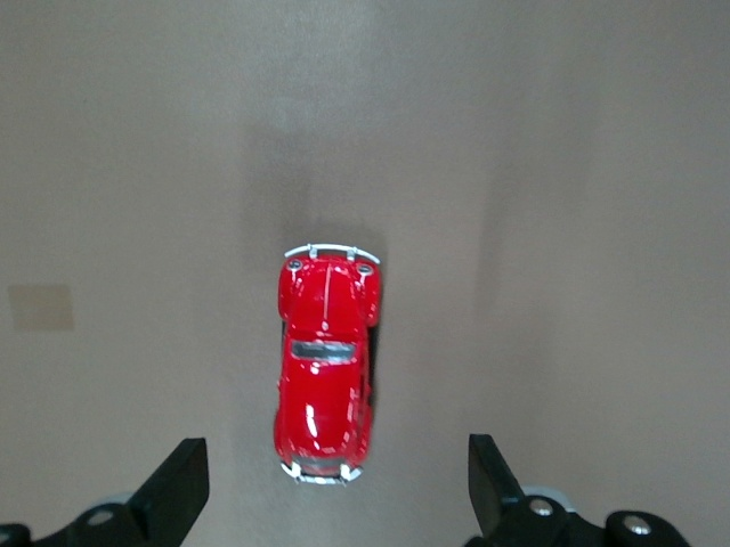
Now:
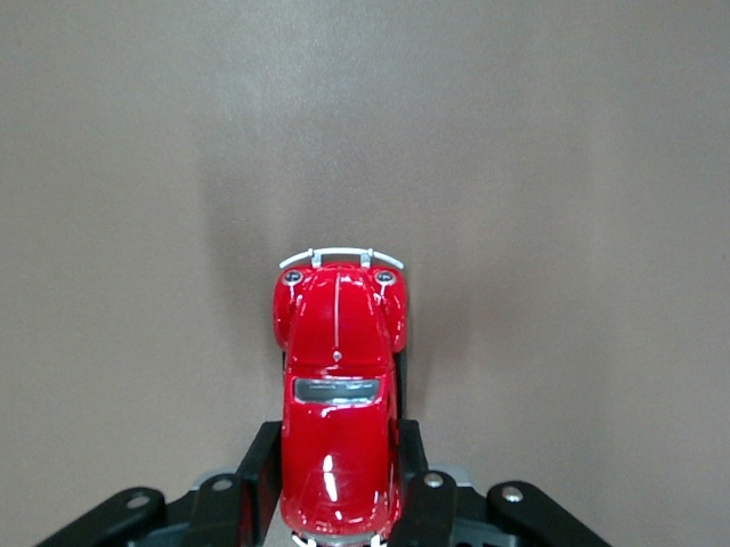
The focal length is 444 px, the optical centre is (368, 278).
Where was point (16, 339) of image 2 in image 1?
[95, 287]
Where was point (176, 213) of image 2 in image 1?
[234, 202]
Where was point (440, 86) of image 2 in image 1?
[450, 127]
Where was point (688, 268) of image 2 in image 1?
[622, 287]
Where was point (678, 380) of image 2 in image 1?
[606, 371]
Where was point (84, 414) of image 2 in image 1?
[142, 352]
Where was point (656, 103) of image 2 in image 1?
[612, 159]
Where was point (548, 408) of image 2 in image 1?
[505, 383]
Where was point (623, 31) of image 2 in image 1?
[592, 102]
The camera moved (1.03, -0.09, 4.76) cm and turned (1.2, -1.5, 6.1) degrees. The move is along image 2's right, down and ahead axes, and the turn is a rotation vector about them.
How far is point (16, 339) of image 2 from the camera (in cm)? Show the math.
Same point in image 1: (95, 287)
Lens distortion: small
With the camera's turn undone = (95, 287) rotated by (-1.2, 1.5, -6.1) degrees = (113, 324)
Disparity in x = 113 - 16 = 97 px
Pixels from centre = 113 - 368 = -255 px
Depth = (focal length · move right - pixels from centre · move ahead) / disparity = (444 · 1.03 - (-255) · 4.76) / 97 = (457.32 - (-1213.8)) / 97 = 1671.12 / 97 = 17.2 cm
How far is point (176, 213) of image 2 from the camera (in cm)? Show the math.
Same point in image 1: (234, 202)
Lens distortion: small
With the camera's turn undone = (234, 202) rotated by (-1.2, 1.5, -6.1) degrees = (240, 226)
Disparity in x = 240 - 176 = 64 px
Pixels from centre = 240 - 368 = -128 px
Depth = (focal length · move right - pixels from centre · move ahead) / disparity = (444 · 1.03 - (-128) · 4.76) / 64 = (457.32 - (-609.28)) / 64 = 1066.6 / 64 = 16.7 cm
